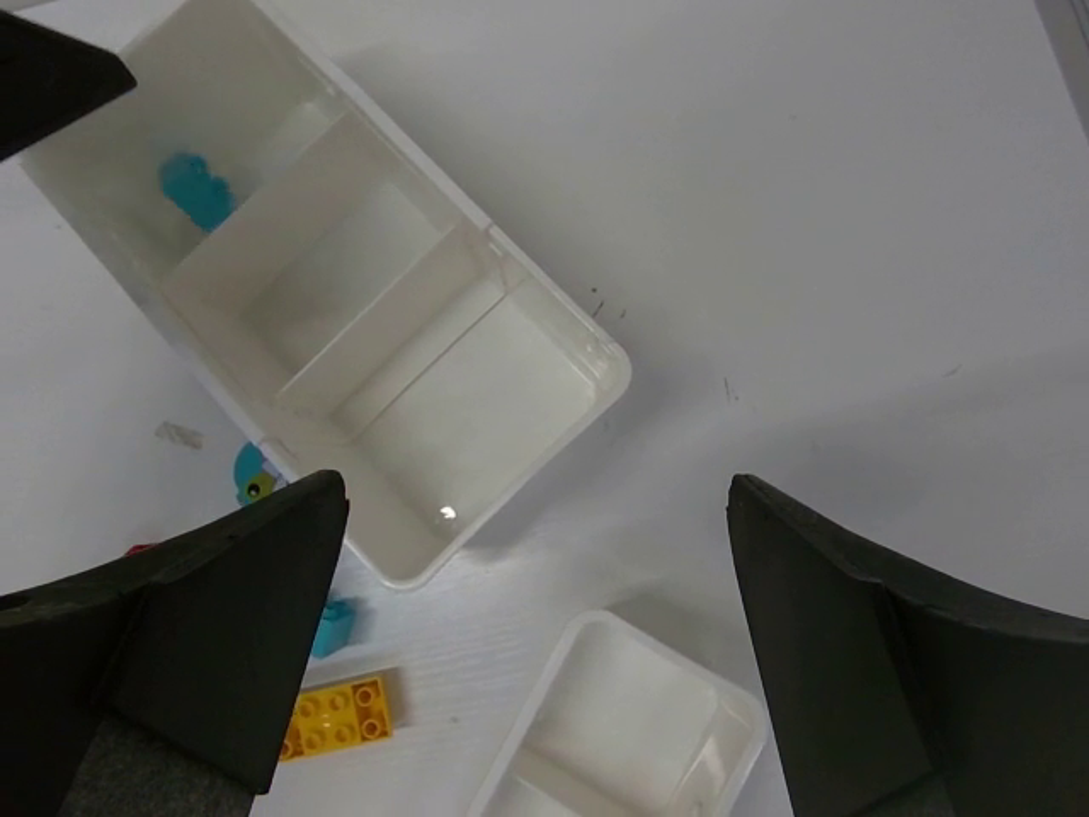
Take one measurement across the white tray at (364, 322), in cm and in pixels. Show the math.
Actual size ≈ 14.3 cm
Edge pixels: (204, 383), (432, 164)
Size in pixels = √((432 - 204)² + (383 - 164)²) = 316 px
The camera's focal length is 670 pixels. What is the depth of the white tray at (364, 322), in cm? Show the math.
Distance = focal length · actual size / size in pixels = 670 · 14.3 / 316 = 30.3 cm
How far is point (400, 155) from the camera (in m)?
0.322
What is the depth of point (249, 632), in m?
0.106
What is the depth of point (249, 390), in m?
0.316
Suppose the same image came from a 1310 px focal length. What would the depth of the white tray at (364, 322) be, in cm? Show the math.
Distance = focal length · actual size / size in pixels = 1310 · 14.3 / 316 = 59.3 cm
